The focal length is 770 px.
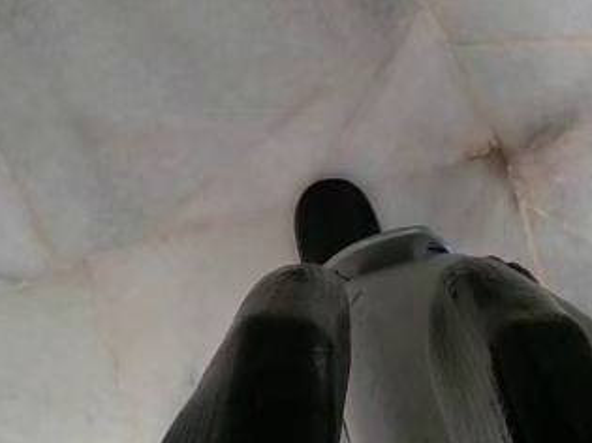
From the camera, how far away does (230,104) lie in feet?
2.159

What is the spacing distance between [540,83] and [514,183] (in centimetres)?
8.9

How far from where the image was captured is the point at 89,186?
2.182 feet

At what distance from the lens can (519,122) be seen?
651 mm

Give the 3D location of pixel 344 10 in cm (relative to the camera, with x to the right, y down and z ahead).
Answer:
(4.2, -18.1, 65.4)

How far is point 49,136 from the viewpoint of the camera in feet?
2.187

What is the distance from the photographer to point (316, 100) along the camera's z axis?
2.149 ft

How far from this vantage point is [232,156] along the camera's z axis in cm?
65.8

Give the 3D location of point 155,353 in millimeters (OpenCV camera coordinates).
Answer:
(-121, 115, 665)

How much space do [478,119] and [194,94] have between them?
0.800 ft

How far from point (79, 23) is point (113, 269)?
213mm

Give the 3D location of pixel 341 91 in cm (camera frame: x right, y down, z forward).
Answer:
(3.9, -11.2, 65.4)

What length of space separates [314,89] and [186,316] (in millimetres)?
224

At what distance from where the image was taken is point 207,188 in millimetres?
659

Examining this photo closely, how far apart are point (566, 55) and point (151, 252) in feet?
1.300

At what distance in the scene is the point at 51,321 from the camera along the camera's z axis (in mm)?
670

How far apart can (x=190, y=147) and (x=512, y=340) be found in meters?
0.602

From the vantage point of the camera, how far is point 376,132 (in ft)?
2.143
